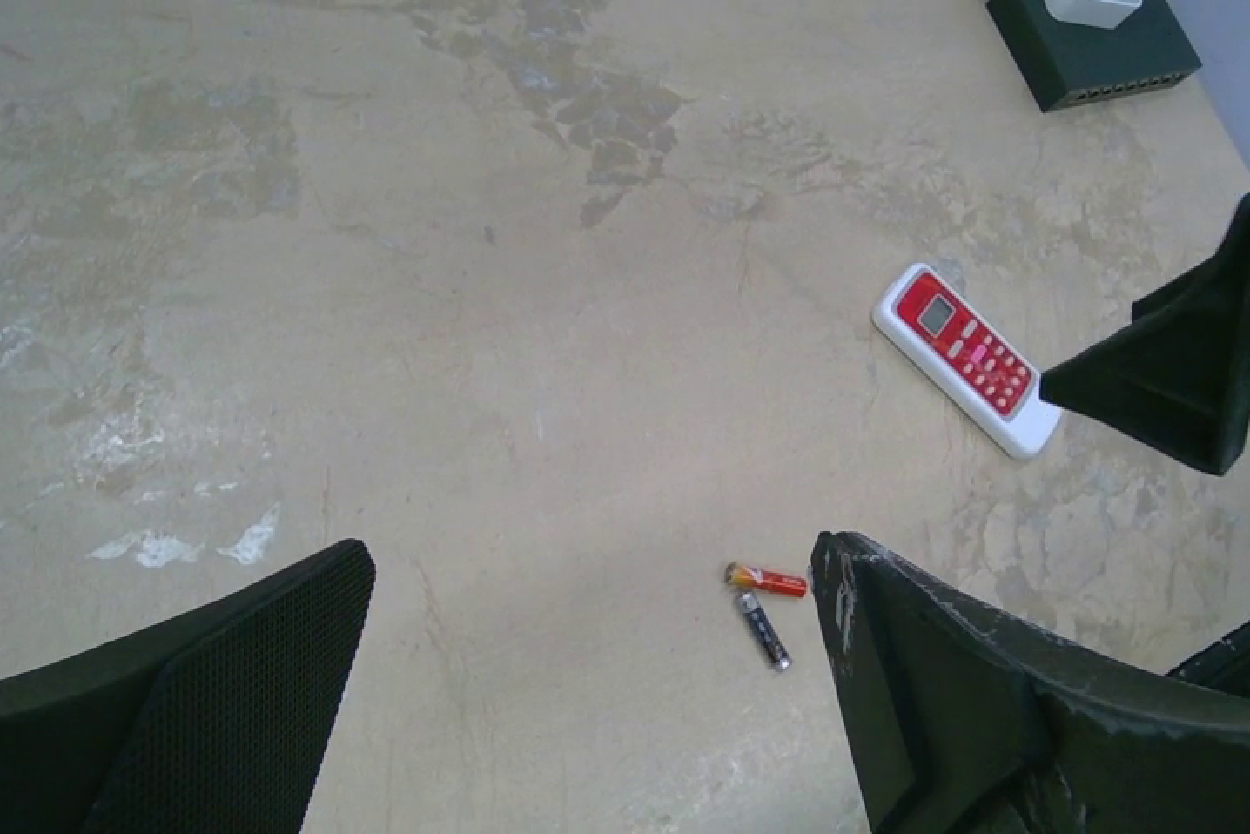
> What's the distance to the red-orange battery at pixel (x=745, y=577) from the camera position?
0.38 m.
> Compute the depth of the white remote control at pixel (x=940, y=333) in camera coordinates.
0.45 m.
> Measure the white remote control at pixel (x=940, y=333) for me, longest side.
0.13 m.
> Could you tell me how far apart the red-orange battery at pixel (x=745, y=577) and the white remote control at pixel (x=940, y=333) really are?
0.20 m.
